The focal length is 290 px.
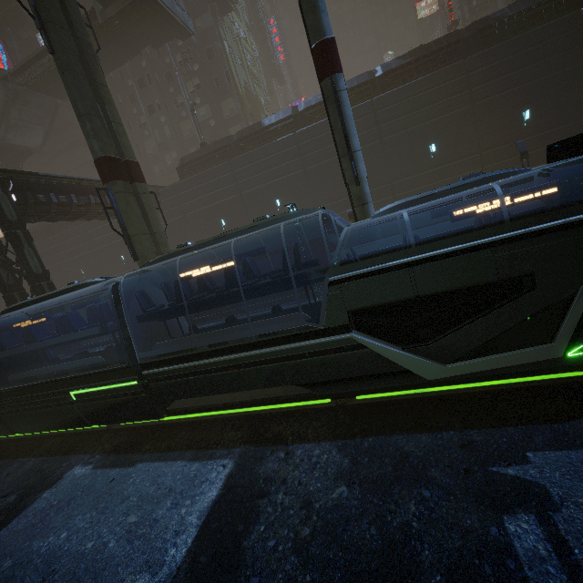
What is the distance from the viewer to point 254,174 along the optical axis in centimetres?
2456

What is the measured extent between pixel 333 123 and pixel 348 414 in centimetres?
975

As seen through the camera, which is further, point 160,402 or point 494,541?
point 160,402

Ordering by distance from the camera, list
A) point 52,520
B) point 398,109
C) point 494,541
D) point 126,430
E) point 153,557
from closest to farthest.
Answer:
point 494,541, point 153,557, point 52,520, point 126,430, point 398,109

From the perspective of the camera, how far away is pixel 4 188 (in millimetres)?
15742

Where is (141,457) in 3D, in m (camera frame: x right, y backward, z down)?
(-5.06, -9.84, 5.61)

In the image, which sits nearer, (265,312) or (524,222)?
(524,222)

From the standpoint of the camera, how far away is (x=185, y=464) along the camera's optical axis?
29.0 feet

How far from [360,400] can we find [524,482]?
416cm

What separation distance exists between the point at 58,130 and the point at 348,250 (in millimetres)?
46642

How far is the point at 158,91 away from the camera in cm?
3462

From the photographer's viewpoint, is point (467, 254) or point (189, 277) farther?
point (189, 277)

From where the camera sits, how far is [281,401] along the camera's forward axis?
32.6 ft

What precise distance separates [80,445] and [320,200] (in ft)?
69.6

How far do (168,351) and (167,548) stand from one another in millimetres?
4544

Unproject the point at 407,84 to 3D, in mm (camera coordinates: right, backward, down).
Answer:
(8000, -20078, -14274)

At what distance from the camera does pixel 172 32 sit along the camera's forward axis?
27422 millimetres

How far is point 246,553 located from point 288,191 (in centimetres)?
2293

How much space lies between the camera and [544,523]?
4.73 m

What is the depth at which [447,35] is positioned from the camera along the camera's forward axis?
1959 cm

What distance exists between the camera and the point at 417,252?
633 cm

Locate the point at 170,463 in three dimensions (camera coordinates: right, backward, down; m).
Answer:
(-3.77, -9.10, 5.36)

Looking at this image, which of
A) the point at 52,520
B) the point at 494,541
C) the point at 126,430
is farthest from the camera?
the point at 126,430
